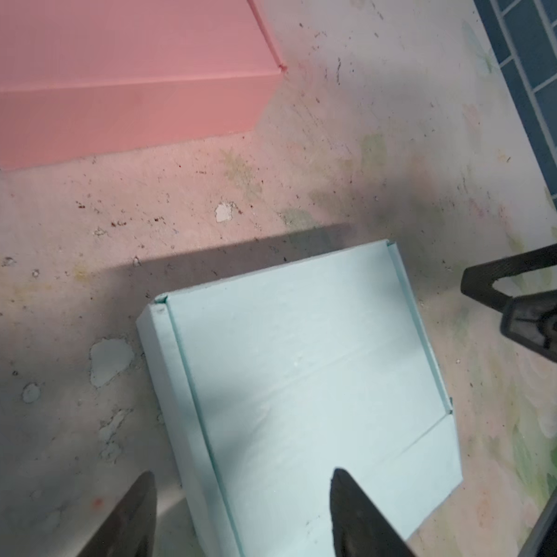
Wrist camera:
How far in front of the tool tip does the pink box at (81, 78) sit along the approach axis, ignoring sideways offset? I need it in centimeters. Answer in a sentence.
Depth-wise, along the approach, the pink box at (81, 78) lies in front of the fingers by 8.5 cm.
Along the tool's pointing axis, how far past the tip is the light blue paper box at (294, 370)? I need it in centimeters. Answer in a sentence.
Projected onto the approach axis, the distance from the fingertips to the light blue paper box at (294, 370) comes to 5.1 cm.
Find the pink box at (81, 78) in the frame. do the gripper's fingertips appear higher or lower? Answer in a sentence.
In the frame, the gripper's fingertips appear lower than the pink box at (81, 78).
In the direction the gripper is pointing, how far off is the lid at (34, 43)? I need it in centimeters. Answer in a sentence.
Along where the gripper points, the separation between its tips and the lid at (34, 43) is 8.3 cm.
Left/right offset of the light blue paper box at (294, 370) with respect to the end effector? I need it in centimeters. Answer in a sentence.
Measured sideways from the fingers, the position of the light blue paper box at (294, 370) is 2.5 cm right.
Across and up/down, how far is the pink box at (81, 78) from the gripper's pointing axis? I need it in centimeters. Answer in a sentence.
The sideways and vertical offset from the gripper's axis to the pink box at (81, 78) is 6.0 cm left and 10.7 cm up.
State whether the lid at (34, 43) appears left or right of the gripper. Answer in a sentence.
Relative to the end effector, the lid at (34, 43) falls on the left.
